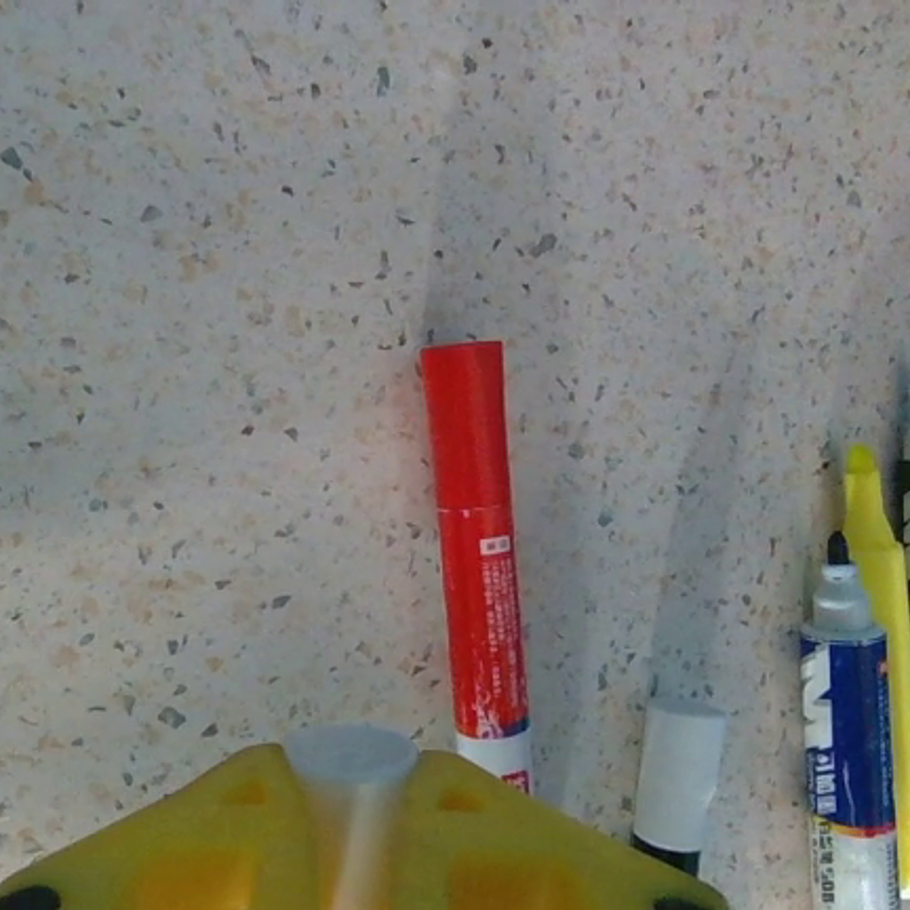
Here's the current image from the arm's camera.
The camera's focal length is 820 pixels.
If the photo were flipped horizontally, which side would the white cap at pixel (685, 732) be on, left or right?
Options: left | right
left
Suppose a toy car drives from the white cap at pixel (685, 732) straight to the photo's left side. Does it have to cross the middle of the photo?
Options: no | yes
yes
